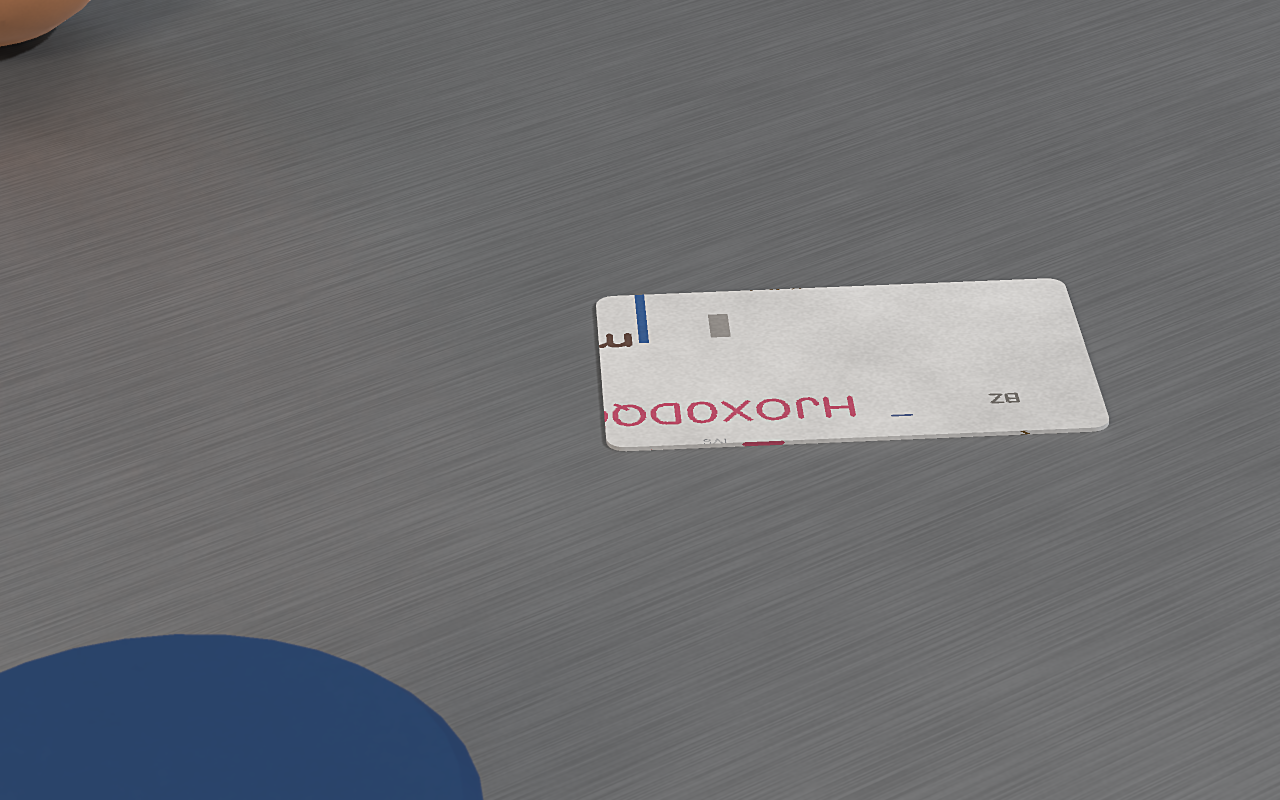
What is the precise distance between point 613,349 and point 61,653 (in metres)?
0.264

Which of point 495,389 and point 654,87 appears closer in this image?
point 495,389

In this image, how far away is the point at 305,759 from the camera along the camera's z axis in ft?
1.085

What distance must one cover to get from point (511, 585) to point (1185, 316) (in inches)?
5.74

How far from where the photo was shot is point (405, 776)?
328 millimetres

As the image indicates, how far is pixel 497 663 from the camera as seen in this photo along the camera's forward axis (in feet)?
1.707

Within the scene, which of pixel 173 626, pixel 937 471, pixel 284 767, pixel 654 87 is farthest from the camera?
pixel 654 87

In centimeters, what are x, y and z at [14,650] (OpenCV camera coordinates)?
(-9.7, 3.9, 52.6)

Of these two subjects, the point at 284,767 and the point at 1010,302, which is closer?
the point at 284,767

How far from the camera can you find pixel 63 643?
0.527m

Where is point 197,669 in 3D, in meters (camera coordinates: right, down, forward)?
(-0.045, 0.027, 0.345)

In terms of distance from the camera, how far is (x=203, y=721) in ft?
1.105

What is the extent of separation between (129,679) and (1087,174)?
0.355m

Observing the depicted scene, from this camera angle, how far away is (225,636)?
0.350 metres

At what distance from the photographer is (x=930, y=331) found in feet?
1.989

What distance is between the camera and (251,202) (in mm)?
658

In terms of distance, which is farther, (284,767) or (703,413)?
(703,413)

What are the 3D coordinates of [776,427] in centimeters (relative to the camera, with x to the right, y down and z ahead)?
(2.3, 0.5, 57.8)

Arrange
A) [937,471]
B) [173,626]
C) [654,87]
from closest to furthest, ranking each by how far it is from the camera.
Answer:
1. [173,626]
2. [937,471]
3. [654,87]

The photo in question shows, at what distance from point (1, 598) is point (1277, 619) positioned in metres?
0.201

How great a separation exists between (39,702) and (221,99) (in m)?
0.372

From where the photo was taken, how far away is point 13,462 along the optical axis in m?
0.575

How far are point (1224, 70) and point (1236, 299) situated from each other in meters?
0.100
